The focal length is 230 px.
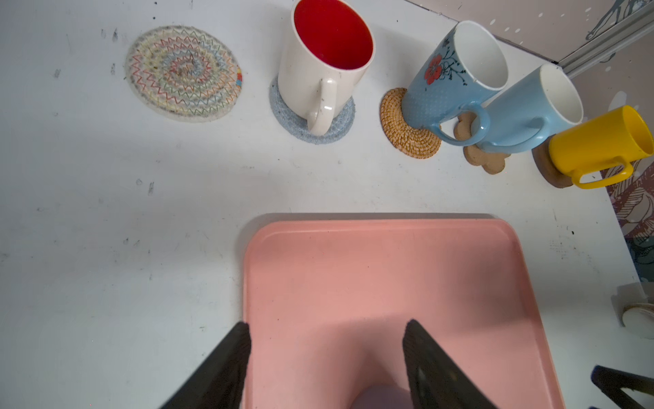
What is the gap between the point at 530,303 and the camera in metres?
0.317

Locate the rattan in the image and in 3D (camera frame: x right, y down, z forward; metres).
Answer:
[406,135], at (0.116, -0.086, 0.325)

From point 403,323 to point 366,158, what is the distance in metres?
0.185

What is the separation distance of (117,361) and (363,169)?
0.278 metres

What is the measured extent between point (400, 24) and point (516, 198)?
1.111 ft

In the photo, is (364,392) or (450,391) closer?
(450,391)

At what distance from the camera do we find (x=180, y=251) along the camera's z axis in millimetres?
200

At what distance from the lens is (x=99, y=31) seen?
22.3 centimetres

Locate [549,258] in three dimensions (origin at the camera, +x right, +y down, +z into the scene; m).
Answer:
(0.364, 0.090, 0.372)

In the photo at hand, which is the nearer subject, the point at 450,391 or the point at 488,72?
the point at 450,391

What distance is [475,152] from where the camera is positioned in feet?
1.201

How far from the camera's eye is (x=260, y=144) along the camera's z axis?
251mm

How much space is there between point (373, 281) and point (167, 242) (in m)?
0.202

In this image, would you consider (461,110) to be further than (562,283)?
No

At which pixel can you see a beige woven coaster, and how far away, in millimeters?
(183, 73), 234 millimeters

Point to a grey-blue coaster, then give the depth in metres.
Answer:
(283,117), 0.261 metres

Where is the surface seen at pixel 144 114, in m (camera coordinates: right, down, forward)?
(-0.171, -0.076, 0.217)

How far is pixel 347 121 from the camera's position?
29.3cm

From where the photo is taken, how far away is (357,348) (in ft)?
0.745

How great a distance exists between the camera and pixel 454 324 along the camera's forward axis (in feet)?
0.900
